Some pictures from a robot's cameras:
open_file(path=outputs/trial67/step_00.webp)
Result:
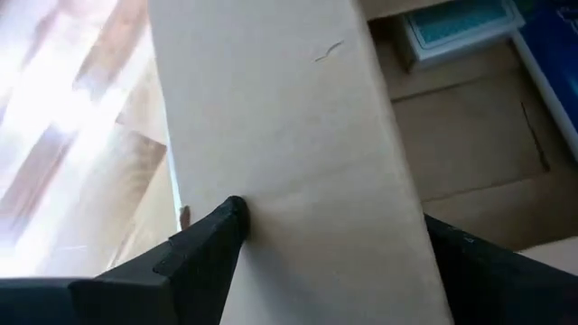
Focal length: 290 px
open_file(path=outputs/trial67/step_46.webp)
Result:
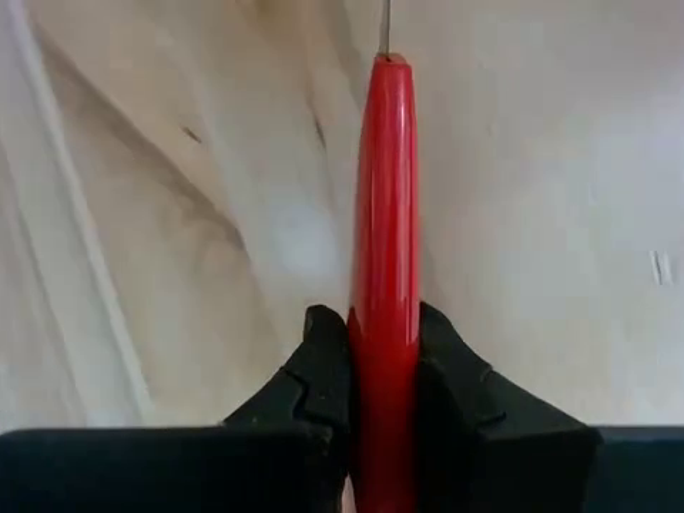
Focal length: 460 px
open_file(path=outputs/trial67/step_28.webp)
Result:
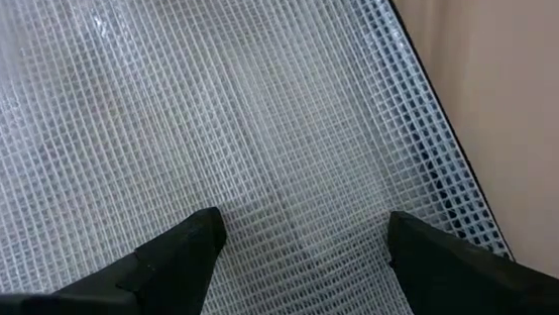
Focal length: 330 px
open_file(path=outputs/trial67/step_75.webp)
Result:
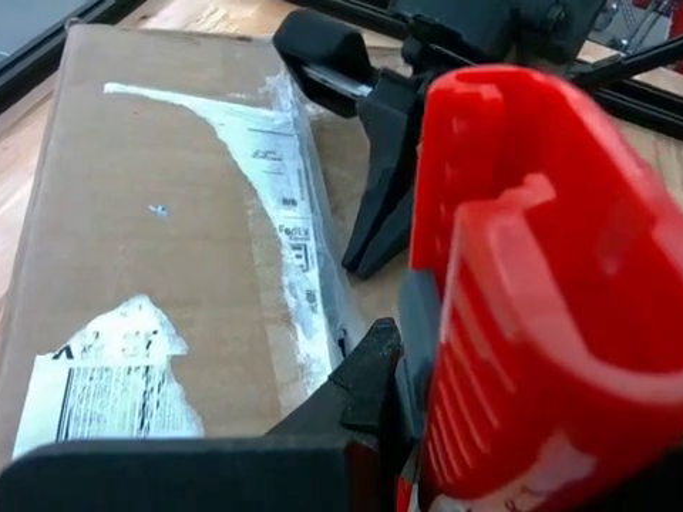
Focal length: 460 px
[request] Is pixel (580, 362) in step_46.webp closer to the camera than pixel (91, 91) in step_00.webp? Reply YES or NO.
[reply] YES
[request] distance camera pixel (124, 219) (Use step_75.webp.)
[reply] ~0.201 meters
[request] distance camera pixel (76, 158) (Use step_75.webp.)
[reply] ~0.213 meters
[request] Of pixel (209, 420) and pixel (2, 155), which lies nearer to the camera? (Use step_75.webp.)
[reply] pixel (209, 420)
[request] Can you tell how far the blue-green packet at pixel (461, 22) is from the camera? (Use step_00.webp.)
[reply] ~0.179 meters
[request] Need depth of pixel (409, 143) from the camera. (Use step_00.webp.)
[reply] ~0.193 meters
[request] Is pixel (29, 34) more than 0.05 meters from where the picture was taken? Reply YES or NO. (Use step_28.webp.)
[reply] YES
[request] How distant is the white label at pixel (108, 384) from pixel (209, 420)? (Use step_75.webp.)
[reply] ~0.036 meters
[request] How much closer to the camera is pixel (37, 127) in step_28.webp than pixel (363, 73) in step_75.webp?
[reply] 0.130 meters
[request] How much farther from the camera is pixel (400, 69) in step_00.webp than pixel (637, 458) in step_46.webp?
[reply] 0.165 meters
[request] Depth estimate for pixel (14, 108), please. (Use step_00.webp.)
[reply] ~0.214 meters
